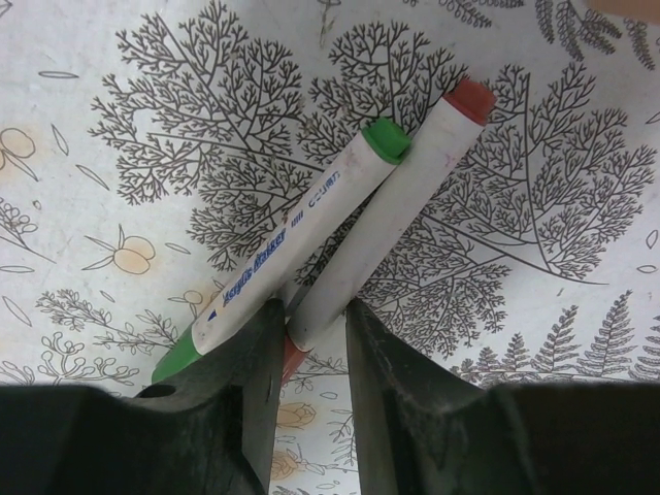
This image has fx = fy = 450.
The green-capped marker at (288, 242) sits 12 cm from the camera.
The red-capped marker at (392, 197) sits 12 cm from the camera.
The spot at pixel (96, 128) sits 11 cm from the camera.
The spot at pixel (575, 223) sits 14 cm from the camera.
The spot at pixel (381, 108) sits 11 cm from the camera.
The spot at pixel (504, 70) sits 11 cm from the camera.
